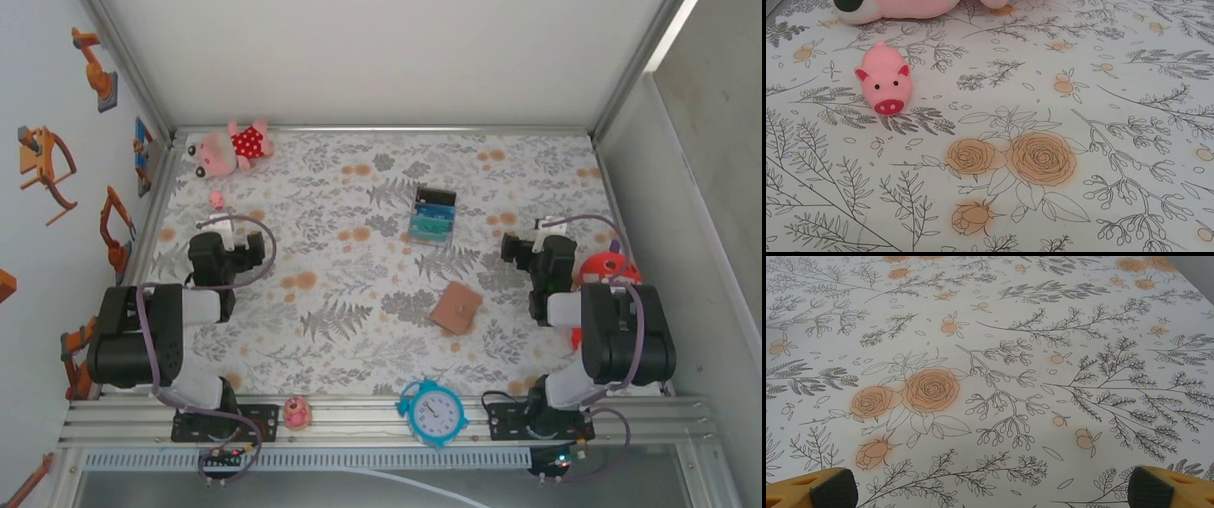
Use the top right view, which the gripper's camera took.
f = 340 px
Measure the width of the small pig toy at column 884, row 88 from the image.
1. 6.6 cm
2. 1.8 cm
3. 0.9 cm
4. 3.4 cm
4

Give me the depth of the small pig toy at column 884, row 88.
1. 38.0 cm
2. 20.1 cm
2

